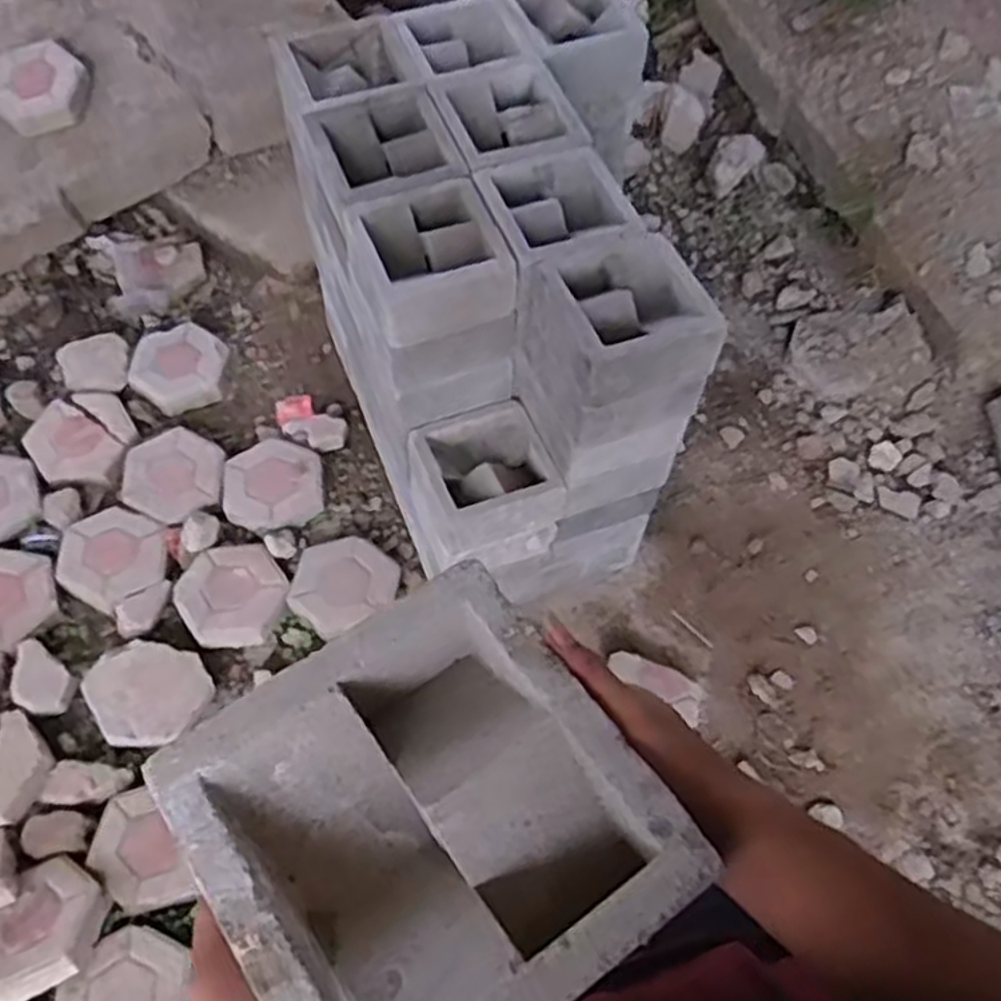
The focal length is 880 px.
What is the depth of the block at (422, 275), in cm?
127.7
